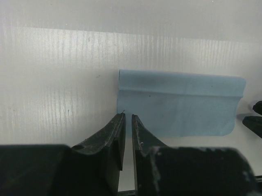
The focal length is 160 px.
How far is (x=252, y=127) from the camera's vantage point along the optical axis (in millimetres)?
171

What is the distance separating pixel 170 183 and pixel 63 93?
0.140 metres

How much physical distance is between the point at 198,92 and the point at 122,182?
0.435 ft

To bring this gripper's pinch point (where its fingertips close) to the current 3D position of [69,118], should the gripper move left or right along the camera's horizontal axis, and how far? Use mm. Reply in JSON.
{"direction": "left", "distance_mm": 54}

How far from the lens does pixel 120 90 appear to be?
0.513 ft

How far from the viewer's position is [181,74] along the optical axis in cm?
16.4

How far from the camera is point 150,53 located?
0.154 meters

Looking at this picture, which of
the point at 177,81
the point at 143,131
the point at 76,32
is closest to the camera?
the point at 143,131

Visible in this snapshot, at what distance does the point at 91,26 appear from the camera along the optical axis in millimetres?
140

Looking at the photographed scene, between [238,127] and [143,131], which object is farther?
[238,127]

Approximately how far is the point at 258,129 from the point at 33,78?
227 millimetres

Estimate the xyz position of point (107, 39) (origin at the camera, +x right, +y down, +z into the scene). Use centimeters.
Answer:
(-2.1, -5.4, 14.5)

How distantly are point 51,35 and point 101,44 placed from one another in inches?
1.70

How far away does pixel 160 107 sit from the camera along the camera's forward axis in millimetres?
167

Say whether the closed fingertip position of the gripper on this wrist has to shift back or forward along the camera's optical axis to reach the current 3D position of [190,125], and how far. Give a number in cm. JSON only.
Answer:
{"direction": "forward", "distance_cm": 2.8}

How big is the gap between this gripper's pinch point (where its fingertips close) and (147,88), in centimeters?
3.6

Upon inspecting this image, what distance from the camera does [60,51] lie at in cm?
14.0

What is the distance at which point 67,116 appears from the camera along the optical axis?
0.152 meters

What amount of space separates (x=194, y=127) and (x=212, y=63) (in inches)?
2.86

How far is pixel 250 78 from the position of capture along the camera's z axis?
0.581 feet

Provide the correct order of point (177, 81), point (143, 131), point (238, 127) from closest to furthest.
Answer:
point (143, 131) < point (177, 81) < point (238, 127)

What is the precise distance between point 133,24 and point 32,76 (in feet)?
0.338

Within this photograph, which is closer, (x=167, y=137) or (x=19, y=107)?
(x=19, y=107)

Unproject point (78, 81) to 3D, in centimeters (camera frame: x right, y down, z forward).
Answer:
(-4.8, -1.6, 14.8)

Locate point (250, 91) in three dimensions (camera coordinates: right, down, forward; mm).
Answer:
(140, -8, 180)

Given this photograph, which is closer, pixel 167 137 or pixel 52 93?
pixel 52 93

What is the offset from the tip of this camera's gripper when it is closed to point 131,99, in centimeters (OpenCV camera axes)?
(0.5, -1.5, 1.1)
